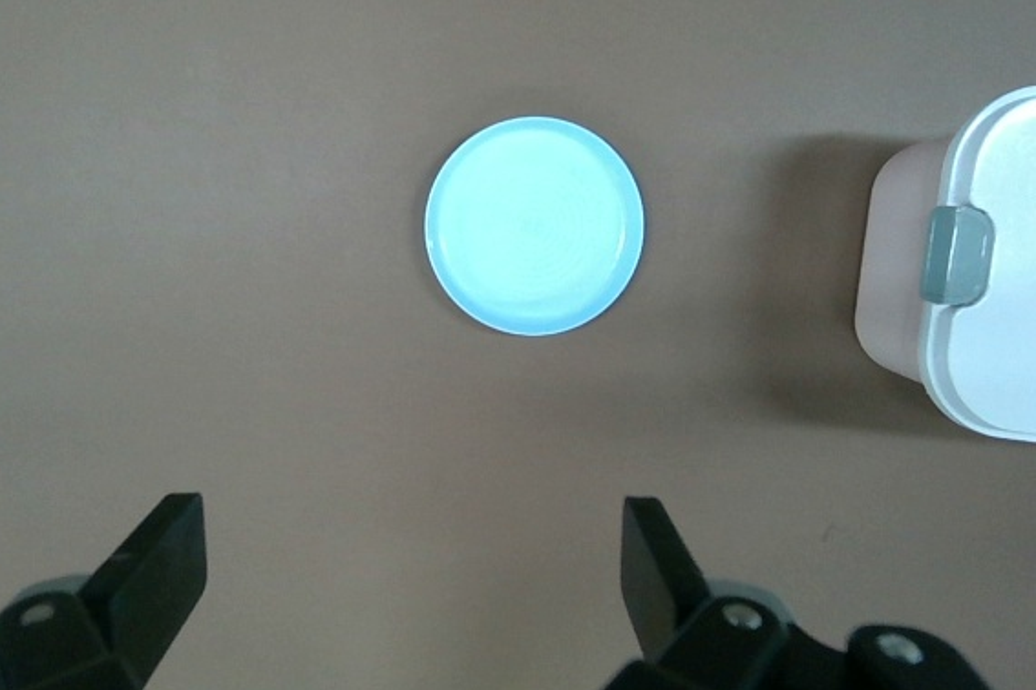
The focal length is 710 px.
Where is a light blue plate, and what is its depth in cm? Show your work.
Location: (532, 227)
Opposite edges: (424, 227), (644, 227)
Size in the image = 644 - 424 = 220 px
Physical size ≈ 18.7 cm
Depth = focal length × physical size / size in the image = 710 × 18.7 / 220 = 60.4 cm
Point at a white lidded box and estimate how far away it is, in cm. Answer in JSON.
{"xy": [972, 280], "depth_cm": 46.3}
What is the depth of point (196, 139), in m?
0.618
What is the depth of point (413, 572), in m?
0.638
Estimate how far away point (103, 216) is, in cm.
62.2
